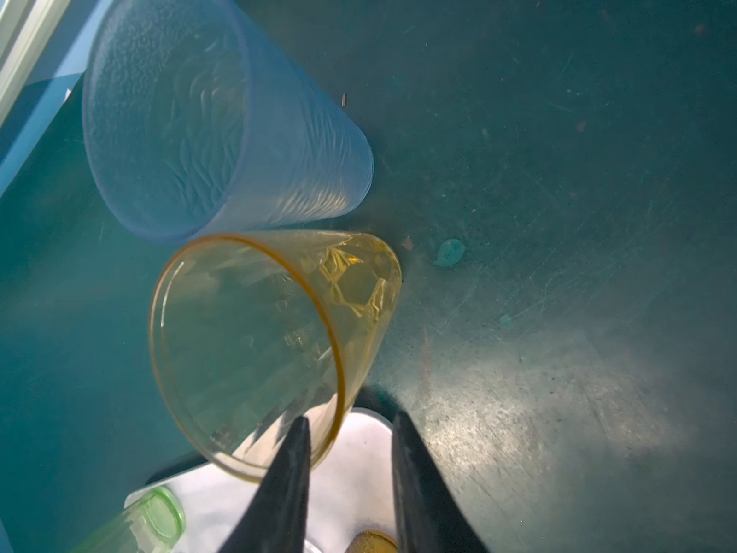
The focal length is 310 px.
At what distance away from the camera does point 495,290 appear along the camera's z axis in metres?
0.209

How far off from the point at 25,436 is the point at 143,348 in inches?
13.17

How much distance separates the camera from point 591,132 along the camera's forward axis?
0.181 meters

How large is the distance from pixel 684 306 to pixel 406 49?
21.1 centimetres

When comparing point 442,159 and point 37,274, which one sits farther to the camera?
point 37,274

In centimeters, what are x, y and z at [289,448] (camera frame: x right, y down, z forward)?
(-2.1, 4.1, 7.9)

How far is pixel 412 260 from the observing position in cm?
22.1

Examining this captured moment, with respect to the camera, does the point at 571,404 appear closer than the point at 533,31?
No

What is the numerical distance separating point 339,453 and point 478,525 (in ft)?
0.363

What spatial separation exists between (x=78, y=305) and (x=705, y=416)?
555mm

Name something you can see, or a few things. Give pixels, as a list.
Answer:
- tall amber tumbler (254,345)
- tall pale blue tumbler (205,134)

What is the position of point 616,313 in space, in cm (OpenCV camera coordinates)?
(14.1, 1.9, 19.3)

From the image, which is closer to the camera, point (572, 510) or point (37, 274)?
point (572, 510)

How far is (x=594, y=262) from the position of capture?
192mm

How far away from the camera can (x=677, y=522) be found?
0.204 meters

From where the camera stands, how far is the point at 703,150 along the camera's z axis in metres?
0.170

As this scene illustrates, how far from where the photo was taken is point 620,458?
0.677 ft

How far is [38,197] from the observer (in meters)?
0.337
